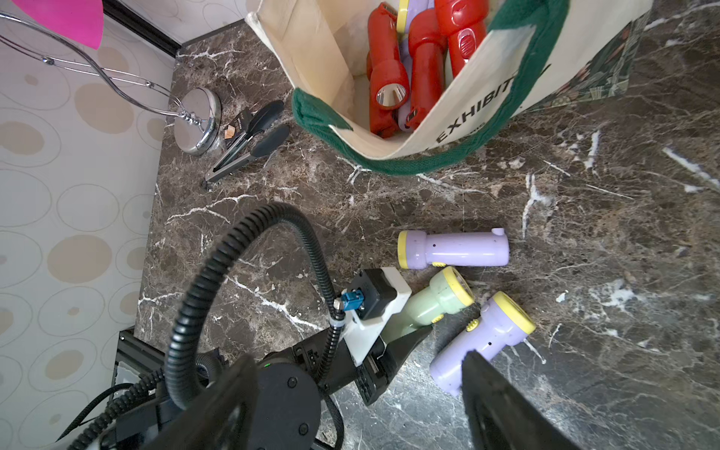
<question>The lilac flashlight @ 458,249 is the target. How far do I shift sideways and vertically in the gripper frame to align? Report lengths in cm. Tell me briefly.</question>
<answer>Move the gripper 11.2 centimeters right and 6.5 centimeters down.</answer>
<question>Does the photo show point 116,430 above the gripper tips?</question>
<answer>No.</answer>
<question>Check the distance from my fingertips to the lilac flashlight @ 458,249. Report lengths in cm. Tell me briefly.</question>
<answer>Around 22.5 centimeters to the lilac flashlight @ 458,249.</answer>
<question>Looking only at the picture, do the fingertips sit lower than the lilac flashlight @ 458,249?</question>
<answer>Yes.</answer>
